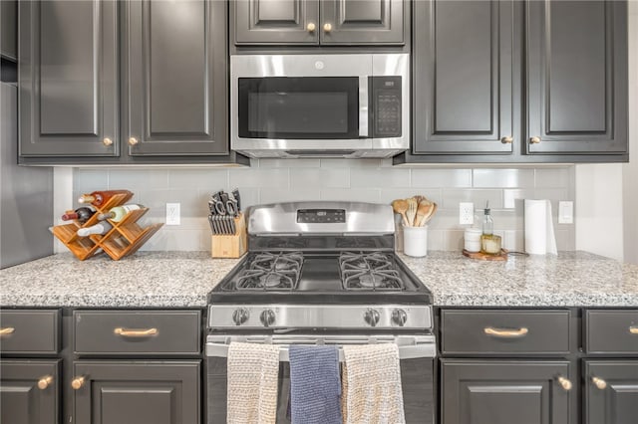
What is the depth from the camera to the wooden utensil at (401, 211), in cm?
182.1
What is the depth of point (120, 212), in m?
1.68
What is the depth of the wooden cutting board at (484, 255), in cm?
170.0
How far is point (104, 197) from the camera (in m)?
1.69
